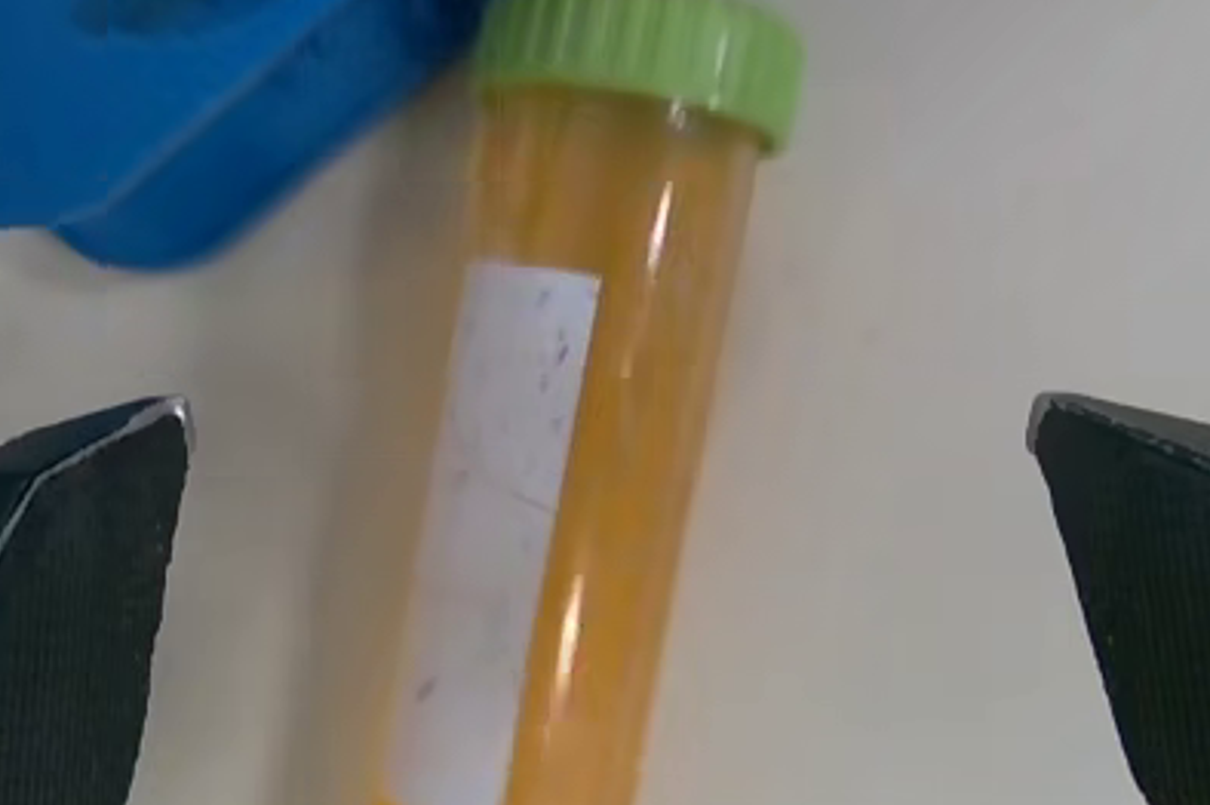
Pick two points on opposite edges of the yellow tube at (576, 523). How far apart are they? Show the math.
Physical span ≈ 2.6 cm
Edge pixels: (432, 495), (679, 544)
Span in pixels = √((679 - 432)² + (544 - 495)²) = 252 px
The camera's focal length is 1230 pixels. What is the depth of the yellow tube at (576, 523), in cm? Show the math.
Distance = focal length × physical span / span in pixels = 1230 × 2.6 / 252 = 12.7 cm
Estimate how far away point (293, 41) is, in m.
0.10
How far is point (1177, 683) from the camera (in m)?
0.08
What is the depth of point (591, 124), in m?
0.12
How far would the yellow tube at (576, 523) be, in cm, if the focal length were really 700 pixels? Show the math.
Distance = focal length × physical span / span in pixels = 700 × 2.6 / 252 = 7.2 cm
